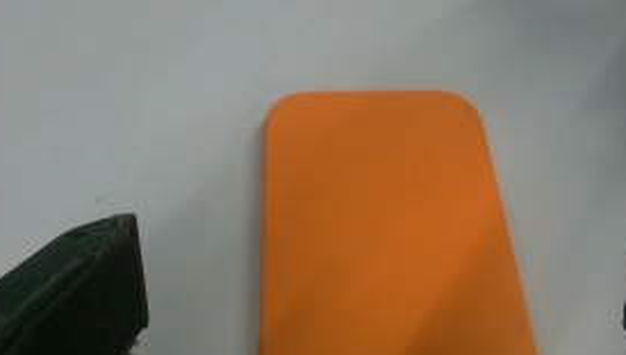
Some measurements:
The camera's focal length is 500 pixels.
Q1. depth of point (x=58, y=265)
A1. 0.070 metres.

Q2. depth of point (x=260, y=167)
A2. 0.174 metres.

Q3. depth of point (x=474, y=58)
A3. 0.199 metres.

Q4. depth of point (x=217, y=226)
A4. 0.163 metres.

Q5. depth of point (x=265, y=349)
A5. 0.131 metres.

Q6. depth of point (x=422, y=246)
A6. 0.145 metres.

